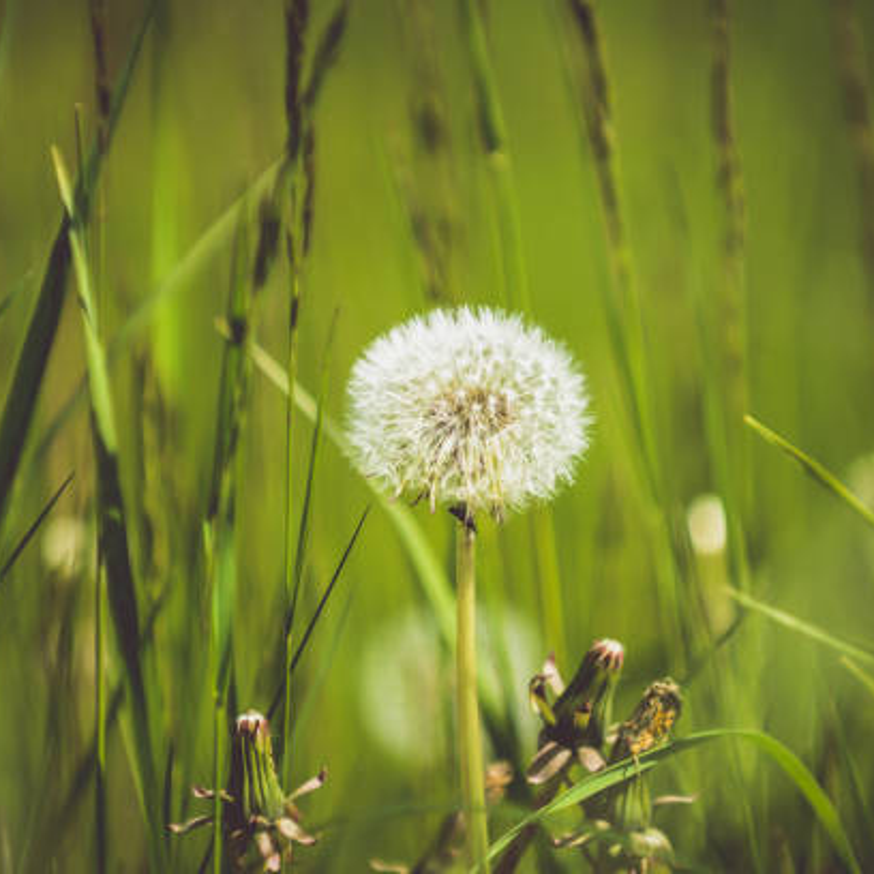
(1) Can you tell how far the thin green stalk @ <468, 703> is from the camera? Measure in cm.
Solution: roughly 19.2 centimetres
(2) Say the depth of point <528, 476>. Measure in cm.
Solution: roughly 21.1 centimetres
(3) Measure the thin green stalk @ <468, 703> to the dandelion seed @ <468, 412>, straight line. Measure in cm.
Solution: roughly 5.5 centimetres
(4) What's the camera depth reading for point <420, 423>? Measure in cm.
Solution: roughly 21.1 centimetres
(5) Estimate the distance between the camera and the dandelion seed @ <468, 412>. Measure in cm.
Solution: roughly 21.3 centimetres
